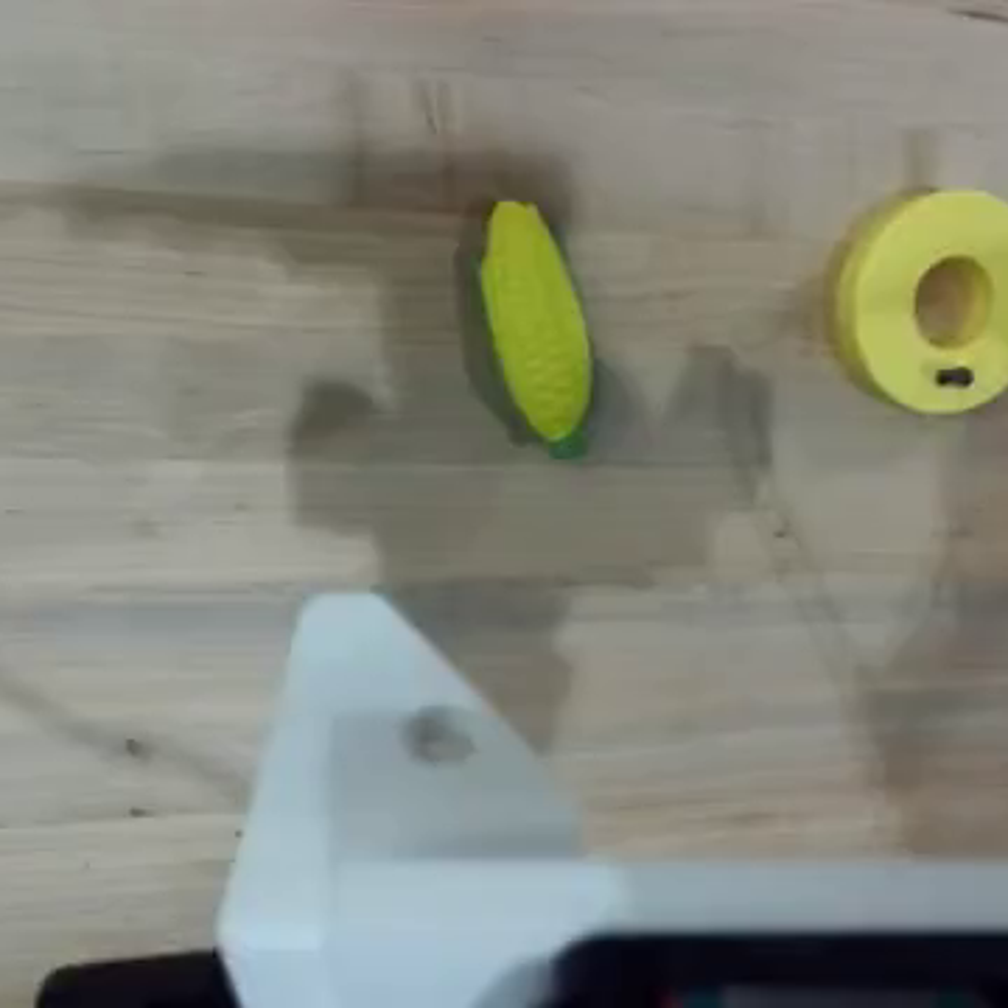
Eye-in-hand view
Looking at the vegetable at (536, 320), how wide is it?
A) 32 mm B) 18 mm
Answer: A
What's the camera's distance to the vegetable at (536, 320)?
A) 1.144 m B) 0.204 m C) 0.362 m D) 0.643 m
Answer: C
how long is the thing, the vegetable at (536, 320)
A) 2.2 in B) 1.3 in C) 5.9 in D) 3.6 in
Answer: D
